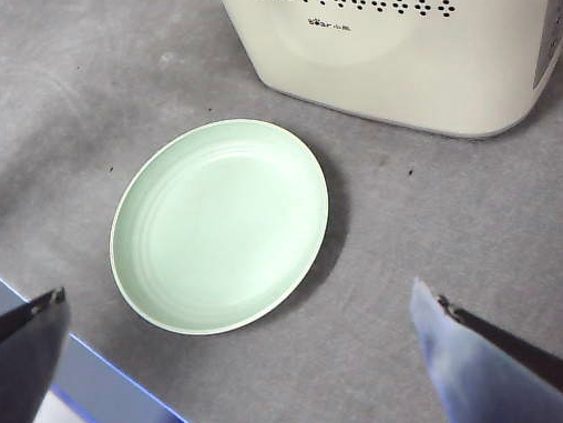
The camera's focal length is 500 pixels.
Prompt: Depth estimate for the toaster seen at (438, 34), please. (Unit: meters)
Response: The depth is 0.306 m.

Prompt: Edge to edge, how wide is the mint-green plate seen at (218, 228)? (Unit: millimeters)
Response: I'd put it at 197 mm.

